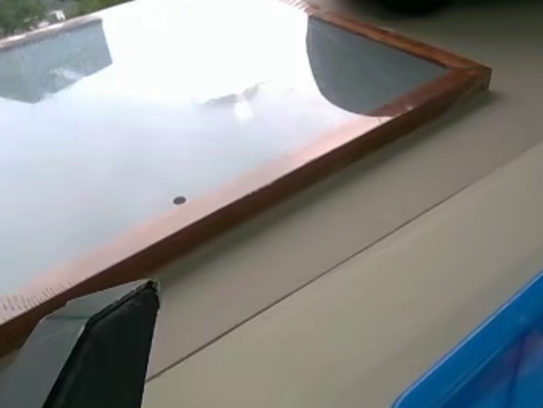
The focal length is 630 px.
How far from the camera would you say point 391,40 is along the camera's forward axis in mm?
458

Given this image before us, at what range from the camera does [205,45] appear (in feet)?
1.549

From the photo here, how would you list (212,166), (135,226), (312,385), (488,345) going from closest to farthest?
(488,345) < (312,385) < (135,226) < (212,166)

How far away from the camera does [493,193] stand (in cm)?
30.9

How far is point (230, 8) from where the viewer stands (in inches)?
21.06

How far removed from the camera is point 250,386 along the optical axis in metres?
0.221

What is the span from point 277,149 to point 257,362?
0.461 feet

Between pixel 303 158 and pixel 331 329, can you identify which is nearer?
pixel 331 329

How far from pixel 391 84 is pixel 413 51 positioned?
5.3cm

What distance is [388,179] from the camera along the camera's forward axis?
0.321 m

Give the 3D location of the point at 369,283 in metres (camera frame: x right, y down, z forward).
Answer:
(0.041, 0.034, 0.261)

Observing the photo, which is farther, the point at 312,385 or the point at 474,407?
the point at 312,385

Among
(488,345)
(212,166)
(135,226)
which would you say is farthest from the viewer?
(212,166)

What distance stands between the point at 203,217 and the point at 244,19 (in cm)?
26.6

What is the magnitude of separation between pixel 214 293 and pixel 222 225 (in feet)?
0.150

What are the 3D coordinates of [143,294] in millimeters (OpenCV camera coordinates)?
(-19, 14, 96)

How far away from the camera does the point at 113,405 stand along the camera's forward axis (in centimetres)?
8.1

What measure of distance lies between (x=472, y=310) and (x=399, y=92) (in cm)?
18.0

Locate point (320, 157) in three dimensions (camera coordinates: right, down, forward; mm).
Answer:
(25, -24, 326)

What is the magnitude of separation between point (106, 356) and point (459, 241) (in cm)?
22.6

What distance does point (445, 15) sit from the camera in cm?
50.6

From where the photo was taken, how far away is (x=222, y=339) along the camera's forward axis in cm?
24.0

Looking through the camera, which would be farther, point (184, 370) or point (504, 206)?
point (504, 206)
